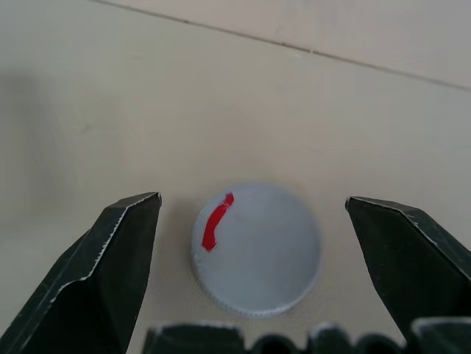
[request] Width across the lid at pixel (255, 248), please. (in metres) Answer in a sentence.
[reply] The breadth of the lid at pixel (255, 248) is about 0.045 m.
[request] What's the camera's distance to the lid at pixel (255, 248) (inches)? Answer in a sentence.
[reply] In this image, the depth of the lid at pixel (255, 248) is roughly 3.9 in.
